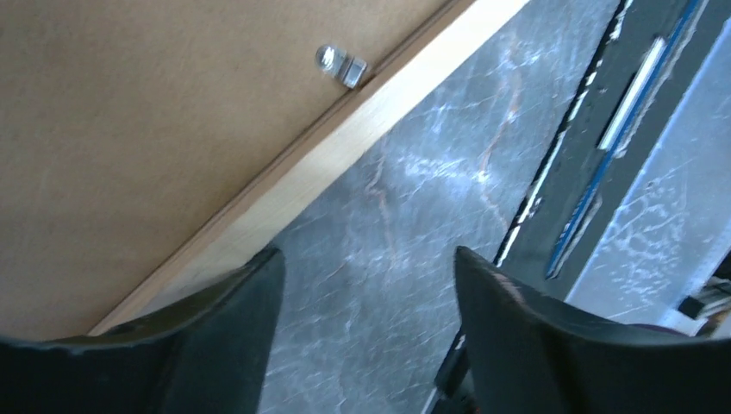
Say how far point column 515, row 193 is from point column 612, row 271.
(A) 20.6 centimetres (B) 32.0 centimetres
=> (A)
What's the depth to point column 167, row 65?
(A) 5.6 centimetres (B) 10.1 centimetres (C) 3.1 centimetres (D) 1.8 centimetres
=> (B)
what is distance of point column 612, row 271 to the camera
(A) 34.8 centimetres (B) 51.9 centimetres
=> (A)
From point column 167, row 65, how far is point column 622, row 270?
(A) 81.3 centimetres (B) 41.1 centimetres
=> (B)
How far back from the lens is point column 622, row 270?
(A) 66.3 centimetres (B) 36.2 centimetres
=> (B)
